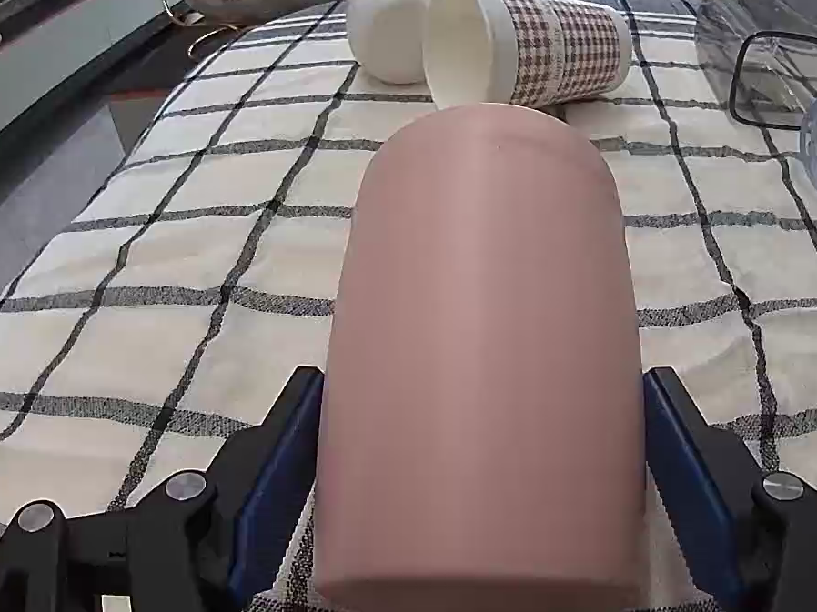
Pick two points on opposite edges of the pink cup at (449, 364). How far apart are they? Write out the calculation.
Real size: about 6.2 cm
Endpoints: (326, 362), (642, 369)
Size in pixels = sqrt((642 - 326)^2 + (369 - 362)^2) = 316 px
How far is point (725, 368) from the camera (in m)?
0.16
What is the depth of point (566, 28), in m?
0.25
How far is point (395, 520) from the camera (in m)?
0.07
